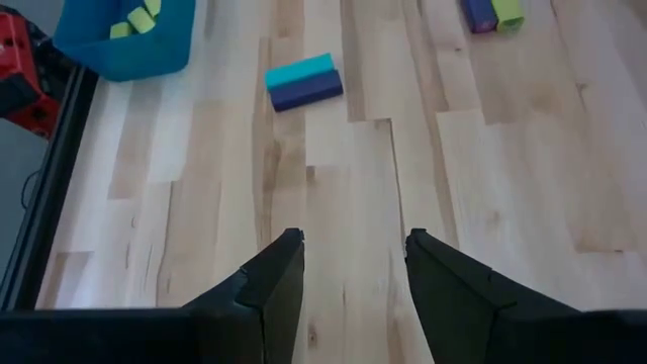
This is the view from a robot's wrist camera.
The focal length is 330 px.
1. Pulling the blue tray at (140, 56) to centre it in the picture: is the trailing edge its right or left side?
Left
2. Which side of the gripper, left or right, faces toward the cyan block at (288, 74) in the camera image?
Left
